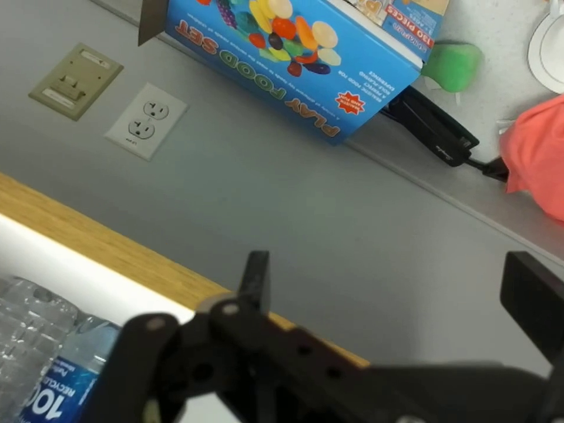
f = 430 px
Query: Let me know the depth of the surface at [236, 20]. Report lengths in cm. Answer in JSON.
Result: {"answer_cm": 49.8}
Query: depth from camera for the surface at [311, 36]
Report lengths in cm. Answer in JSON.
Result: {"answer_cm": 46.9}
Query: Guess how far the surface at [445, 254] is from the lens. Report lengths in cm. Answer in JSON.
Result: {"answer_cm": 68.1}
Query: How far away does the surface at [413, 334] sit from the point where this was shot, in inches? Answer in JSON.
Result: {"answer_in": 24.3}
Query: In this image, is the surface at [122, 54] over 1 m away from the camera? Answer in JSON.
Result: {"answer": false}
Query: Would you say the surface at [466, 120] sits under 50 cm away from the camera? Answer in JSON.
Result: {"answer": false}
